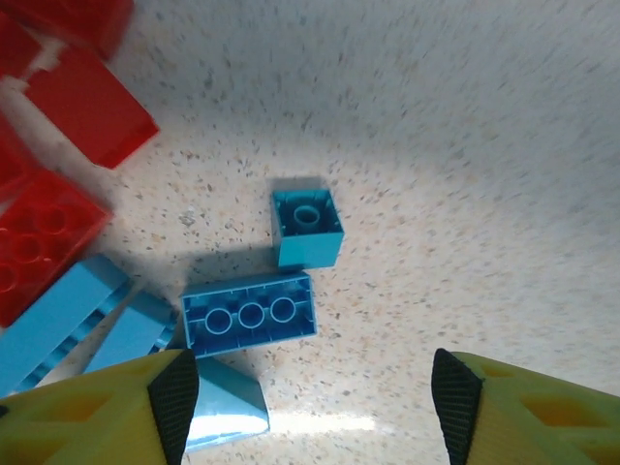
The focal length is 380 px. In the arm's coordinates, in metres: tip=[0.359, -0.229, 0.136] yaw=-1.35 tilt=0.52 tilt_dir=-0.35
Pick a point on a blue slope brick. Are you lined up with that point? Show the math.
Blue slope brick: at (225, 415)
Where the gripper would land: (257, 293)
Gap right in the picture ~ -0.018 m
Gap up in the picture ~ -0.055 m
Picture right, in the arm's axes = (cos(yaw), sin(yaw)) = (cos(-1.35), sin(-1.35)) = (0.219, -0.976)
Picture up, in the arm's axes = (-sin(yaw), cos(yaw)) = (0.976, 0.219)
Move = gap right * picture right + gap up * picture up = -0.018 * (0.219, -0.976) + (-0.055) * (0.976, 0.219) = (-0.058, 0.006) m
Goal = tip + move = (0.359, -0.229) + (-0.058, 0.006) = (0.301, -0.223) m
Length of the move = sqrt((-0.058)**2 + 0.006**2) = 0.058 m
Lined up (within 0.02 m)? 0.058 >= 0.02, so no
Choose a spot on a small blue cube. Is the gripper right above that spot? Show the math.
Small blue cube: at (307, 228)
Where the gripper would land: (257, 293)
Gap right in the picture ~ 0.025 m
Gap up in the picture ~ 0.032 m
Picture right, in the arm's axes = (cos(yaw), sin(yaw)) = (cos(-1.35), sin(-1.35)) = (0.219, -0.976)
Picture up, in the arm's axes = (-sin(yaw), cos(yaw)) = (0.976, 0.219)
Move = gap right * picture right + gap up * picture up = 0.025 * (0.219, -0.976) + 0.032 * (0.976, 0.219) = (0.037, -0.017) m
Goal = tip + move = (0.359, -0.229) + (0.037, -0.017) = (0.396, -0.246) m
Length of the move = sqrt(0.037**2 + (-0.017)**2) = 0.041 m
Lined up (within 0.02 m)? 0.041 >= 0.02, so no
